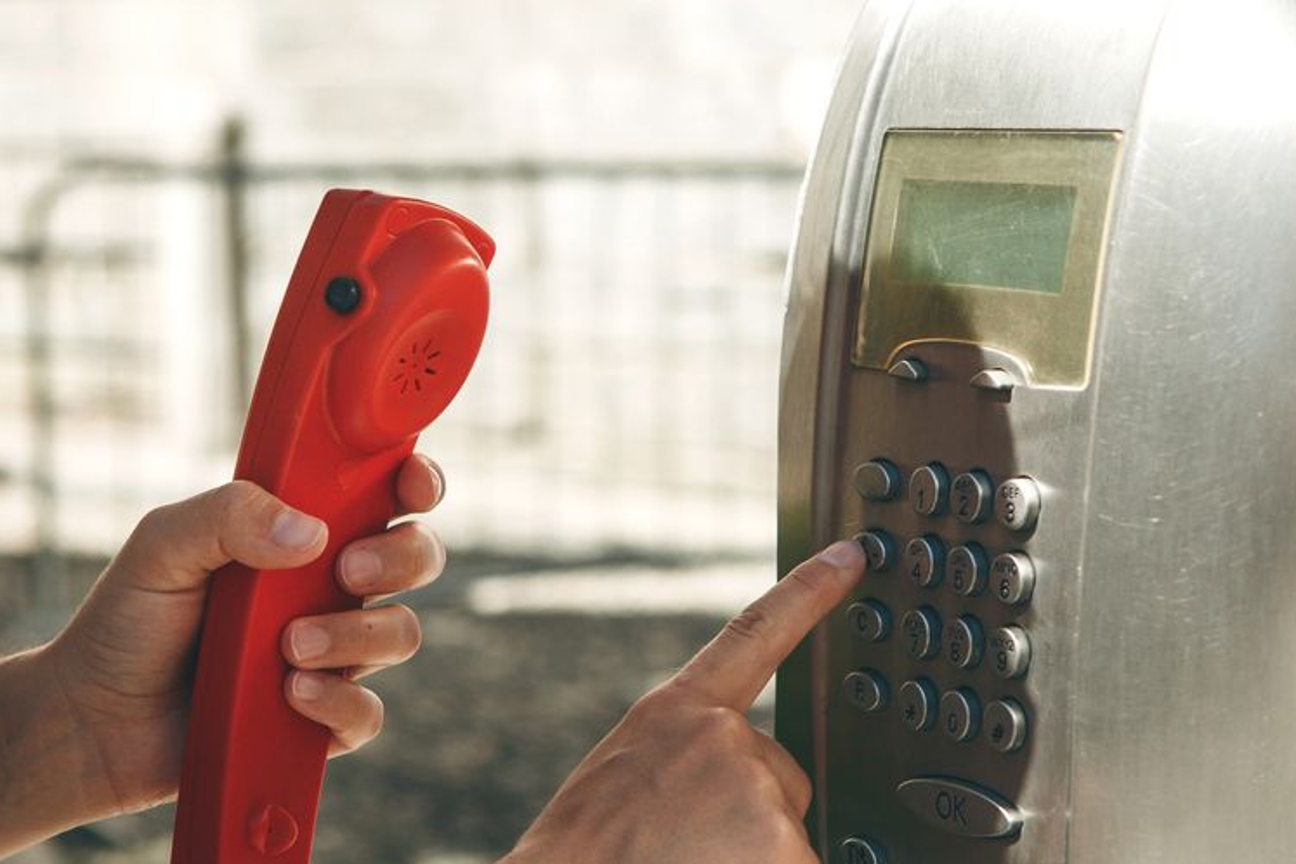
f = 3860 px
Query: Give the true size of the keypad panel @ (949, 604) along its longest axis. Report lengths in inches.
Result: 3.3 inches
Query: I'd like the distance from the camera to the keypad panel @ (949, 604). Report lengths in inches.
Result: 43.3 inches
